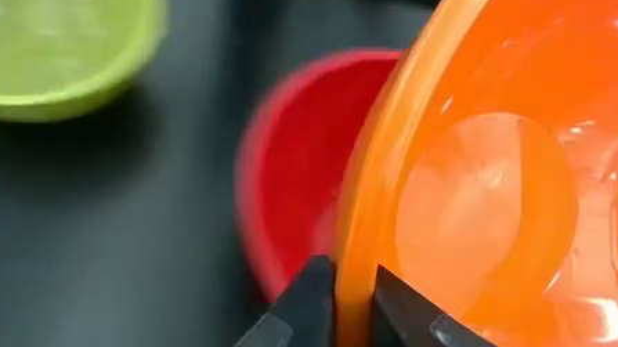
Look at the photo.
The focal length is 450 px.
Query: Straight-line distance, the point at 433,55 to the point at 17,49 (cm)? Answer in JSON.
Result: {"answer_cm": 40.6}
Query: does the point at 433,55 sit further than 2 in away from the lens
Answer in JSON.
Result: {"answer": true}
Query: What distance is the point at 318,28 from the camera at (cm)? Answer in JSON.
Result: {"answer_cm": 52.8}
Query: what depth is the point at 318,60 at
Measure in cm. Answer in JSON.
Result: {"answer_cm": 49.8}
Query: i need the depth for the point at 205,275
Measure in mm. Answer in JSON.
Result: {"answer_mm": 331}
